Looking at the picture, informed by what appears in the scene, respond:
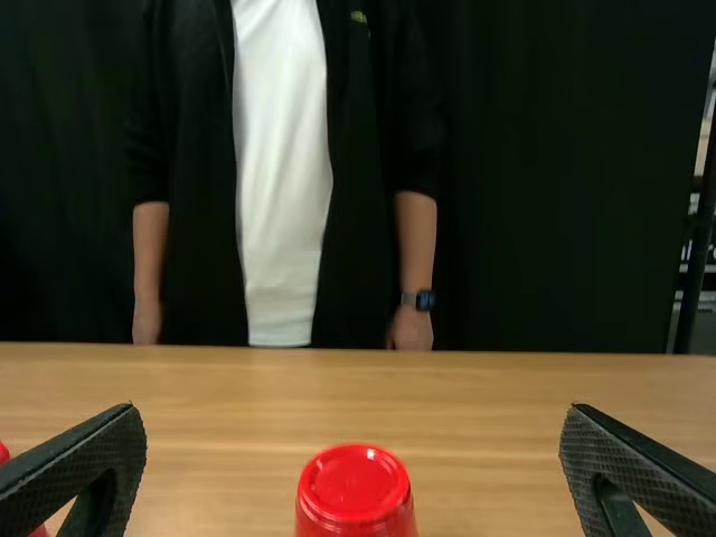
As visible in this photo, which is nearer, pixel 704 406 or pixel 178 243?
pixel 704 406

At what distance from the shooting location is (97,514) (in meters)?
0.081

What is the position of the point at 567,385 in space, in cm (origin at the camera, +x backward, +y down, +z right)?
(-54.4, 14.5, 27.4)

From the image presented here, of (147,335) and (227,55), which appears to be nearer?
(227,55)

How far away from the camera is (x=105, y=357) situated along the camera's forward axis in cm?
65.2

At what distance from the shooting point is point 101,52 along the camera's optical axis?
28.72 inches

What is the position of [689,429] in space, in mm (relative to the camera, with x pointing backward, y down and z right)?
(-454, 168, 358)

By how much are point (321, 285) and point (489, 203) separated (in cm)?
34.5

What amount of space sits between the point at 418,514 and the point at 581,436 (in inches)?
12.57

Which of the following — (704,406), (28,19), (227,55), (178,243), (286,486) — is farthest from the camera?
(28,19)

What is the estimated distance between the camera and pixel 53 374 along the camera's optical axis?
1.983 ft

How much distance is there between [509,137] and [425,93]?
19.5 centimetres

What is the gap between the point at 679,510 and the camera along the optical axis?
61 millimetres

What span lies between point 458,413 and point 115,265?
66.7 cm

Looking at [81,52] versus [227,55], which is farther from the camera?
[81,52]

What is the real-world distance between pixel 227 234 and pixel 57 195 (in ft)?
1.228

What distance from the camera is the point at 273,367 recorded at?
613mm

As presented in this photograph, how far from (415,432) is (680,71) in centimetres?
76.6

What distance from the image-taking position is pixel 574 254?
805mm

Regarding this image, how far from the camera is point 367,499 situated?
0.227 m

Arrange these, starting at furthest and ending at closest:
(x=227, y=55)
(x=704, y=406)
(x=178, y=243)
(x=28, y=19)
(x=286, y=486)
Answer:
1. (x=28, y=19)
2. (x=178, y=243)
3. (x=227, y=55)
4. (x=704, y=406)
5. (x=286, y=486)

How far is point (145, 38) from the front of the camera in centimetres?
64.4

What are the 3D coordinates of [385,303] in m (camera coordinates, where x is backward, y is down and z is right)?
(-0.688, 0.053, 0.055)
